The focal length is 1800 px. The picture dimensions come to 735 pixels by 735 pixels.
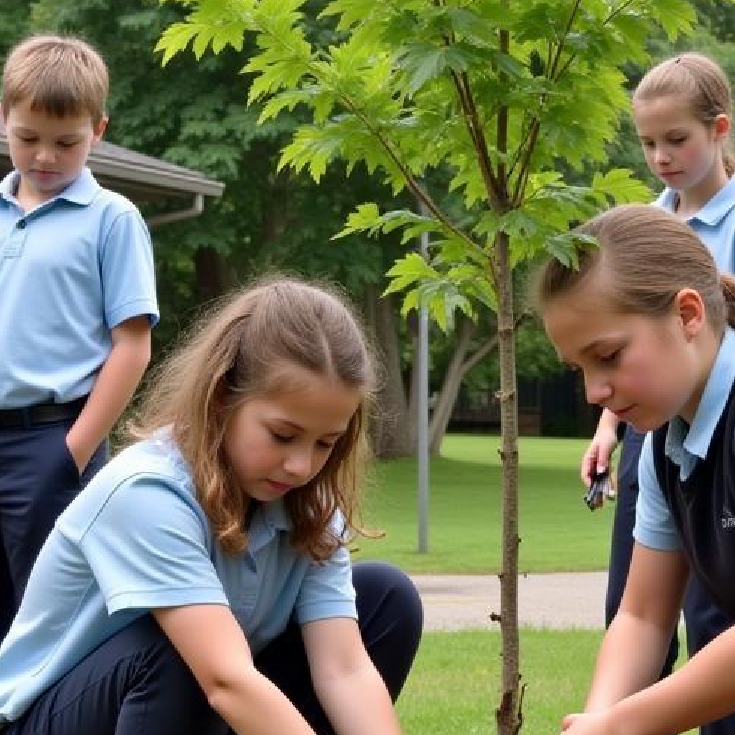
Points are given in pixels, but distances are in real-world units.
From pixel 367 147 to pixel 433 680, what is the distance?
18.8 feet

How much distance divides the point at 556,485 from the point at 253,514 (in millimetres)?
22149

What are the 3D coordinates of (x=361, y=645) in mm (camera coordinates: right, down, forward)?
(-12, 554, 3560)

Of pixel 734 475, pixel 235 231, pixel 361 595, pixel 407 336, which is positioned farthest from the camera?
pixel 407 336

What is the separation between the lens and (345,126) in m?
3.25

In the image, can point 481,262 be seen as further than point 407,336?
No

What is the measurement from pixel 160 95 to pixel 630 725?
2118cm

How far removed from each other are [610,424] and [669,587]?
4.81ft

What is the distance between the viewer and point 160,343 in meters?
28.0

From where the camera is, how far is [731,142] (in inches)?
208

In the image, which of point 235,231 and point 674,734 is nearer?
point 674,734

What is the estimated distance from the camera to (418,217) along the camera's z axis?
3087mm

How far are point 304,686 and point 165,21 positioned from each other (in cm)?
2083

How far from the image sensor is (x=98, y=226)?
195 inches

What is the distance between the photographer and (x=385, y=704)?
3.49 m

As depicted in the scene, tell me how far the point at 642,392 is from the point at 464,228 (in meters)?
0.50

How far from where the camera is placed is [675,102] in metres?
4.79

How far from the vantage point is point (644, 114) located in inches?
189

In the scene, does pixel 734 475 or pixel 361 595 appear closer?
pixel 734 475

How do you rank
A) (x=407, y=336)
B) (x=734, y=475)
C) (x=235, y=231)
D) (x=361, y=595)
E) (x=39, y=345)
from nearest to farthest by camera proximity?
(x=734, y=475), (x=361, y=595), (x=39, y=345), (x=235, y=231), (x=407, y=336)

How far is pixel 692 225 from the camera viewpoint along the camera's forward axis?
495 centimetres

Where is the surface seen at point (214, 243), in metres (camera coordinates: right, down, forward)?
(-1.96, -1.59, 23.35)

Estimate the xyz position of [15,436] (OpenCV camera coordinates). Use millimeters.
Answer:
(-931, 184, 4809)
